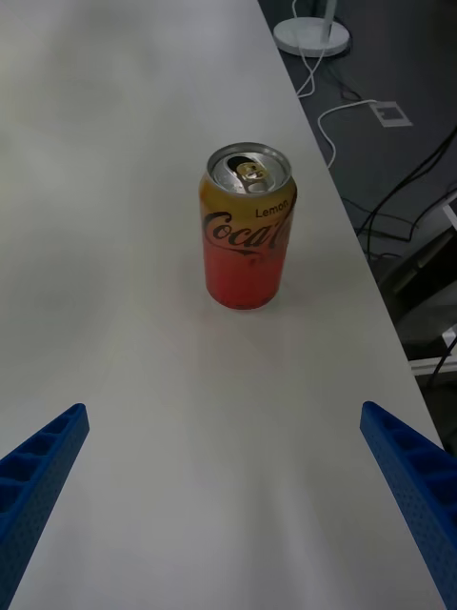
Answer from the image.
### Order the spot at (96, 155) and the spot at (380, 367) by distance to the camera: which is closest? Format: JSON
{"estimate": "spot at (380, 367)"}

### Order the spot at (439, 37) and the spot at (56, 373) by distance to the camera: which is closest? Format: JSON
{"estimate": "spot at (56, 373)"}

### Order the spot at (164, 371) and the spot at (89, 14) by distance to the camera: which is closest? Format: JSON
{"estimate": "spot at (164, 371)"}

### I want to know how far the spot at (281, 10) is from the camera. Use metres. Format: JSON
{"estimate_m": 2.440}

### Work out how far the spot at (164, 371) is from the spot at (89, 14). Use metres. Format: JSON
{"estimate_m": 0.737}

